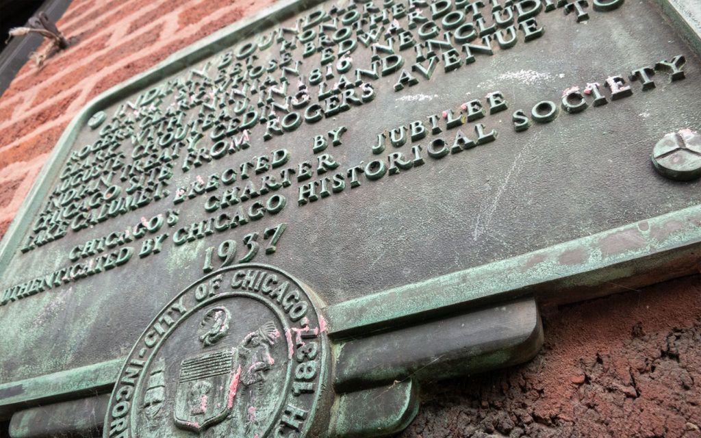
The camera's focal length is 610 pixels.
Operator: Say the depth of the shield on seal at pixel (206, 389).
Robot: It's about 34.4 cm away.
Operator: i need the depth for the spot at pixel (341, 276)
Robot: I'd say 36.6 cm.
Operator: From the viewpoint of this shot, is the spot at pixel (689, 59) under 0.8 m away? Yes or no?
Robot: Yes.
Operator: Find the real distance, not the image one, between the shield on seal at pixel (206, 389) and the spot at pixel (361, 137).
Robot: 19.9 cm
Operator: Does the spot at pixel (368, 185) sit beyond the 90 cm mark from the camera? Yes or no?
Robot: No.
